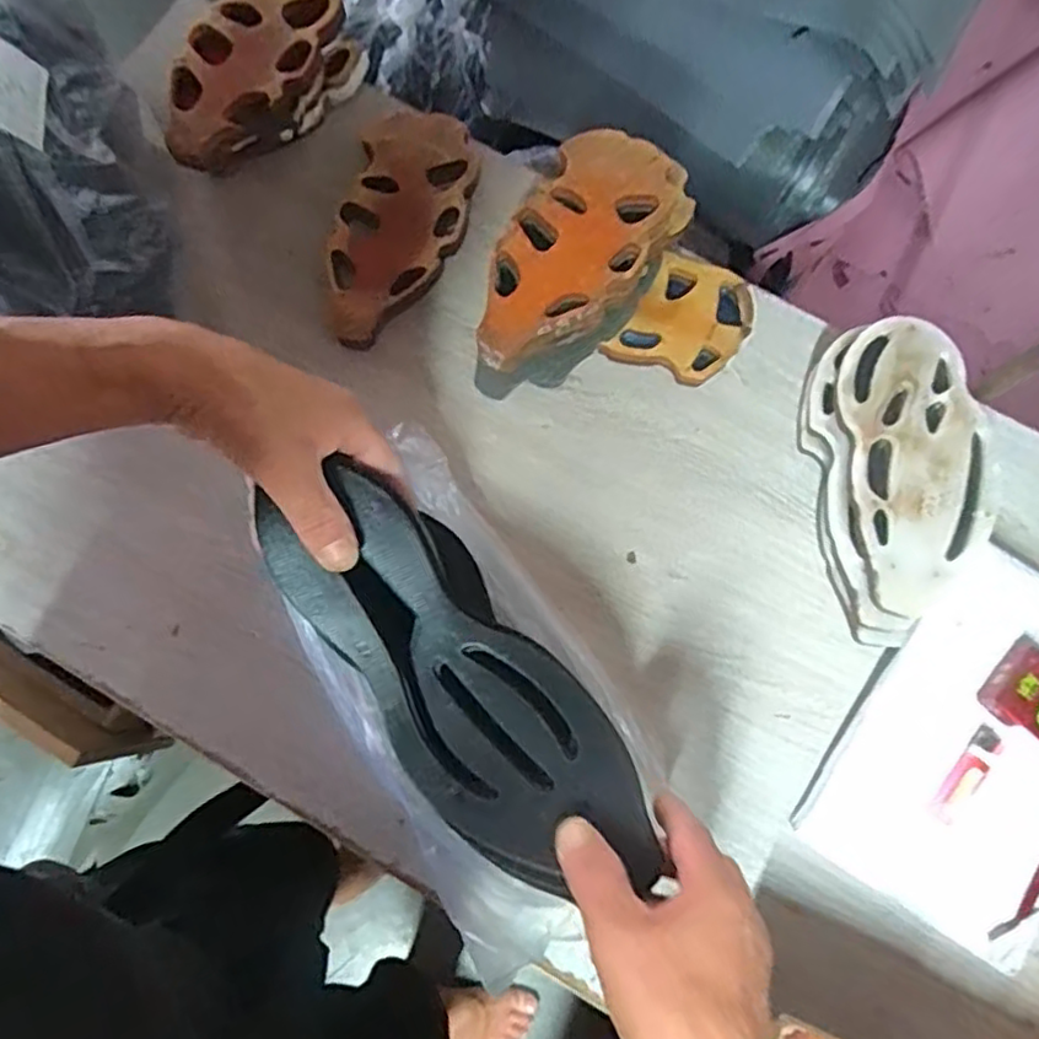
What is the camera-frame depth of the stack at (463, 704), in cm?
42.1
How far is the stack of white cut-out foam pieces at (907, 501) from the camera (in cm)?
60.5
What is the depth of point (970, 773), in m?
0.577
